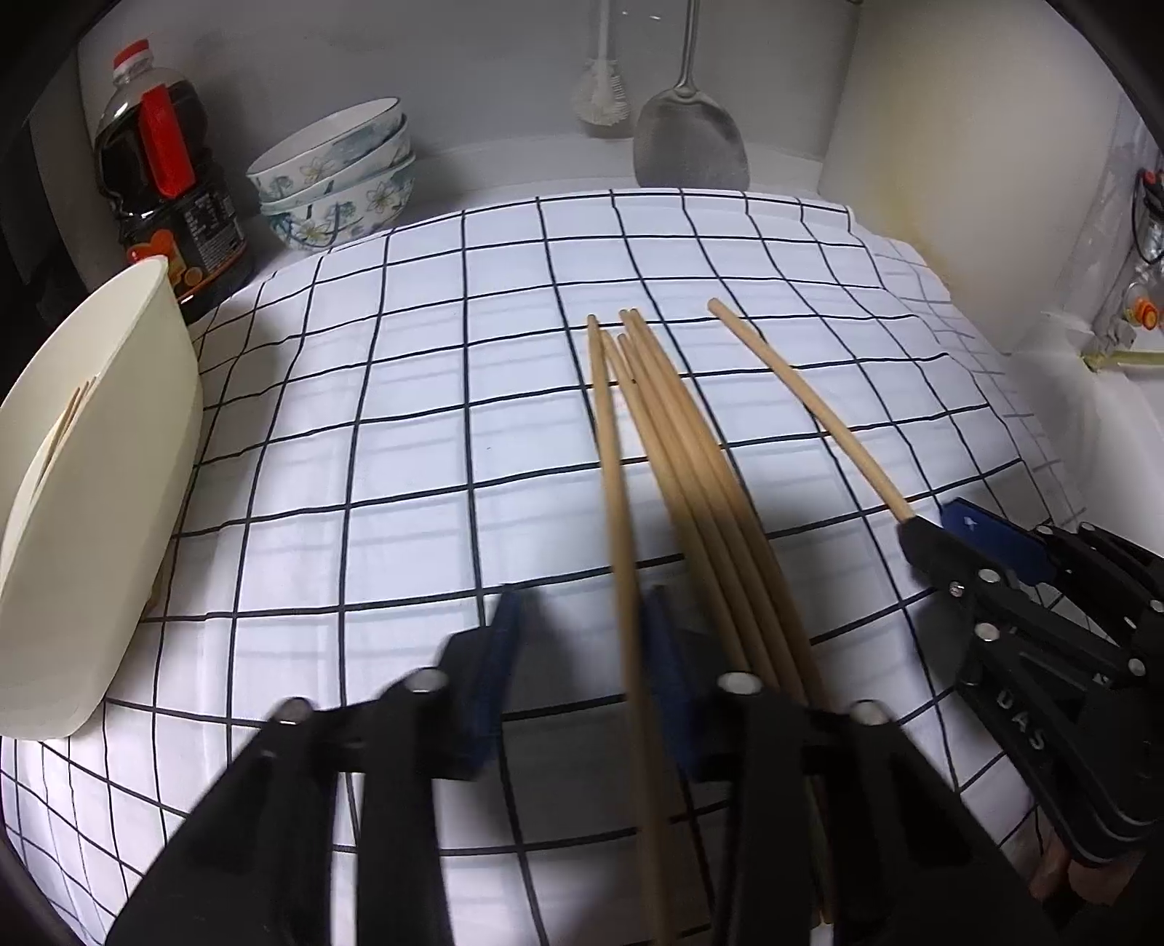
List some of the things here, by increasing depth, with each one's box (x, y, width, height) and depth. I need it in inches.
- floral ceramic bowl: [260, 117, 152, 99]; 8.2 in
- floral ceramic bowl: [262, 155, 153, 95]; 8.6 in
- metal spatula: [634, 0, 115, 190]; 9.2 in

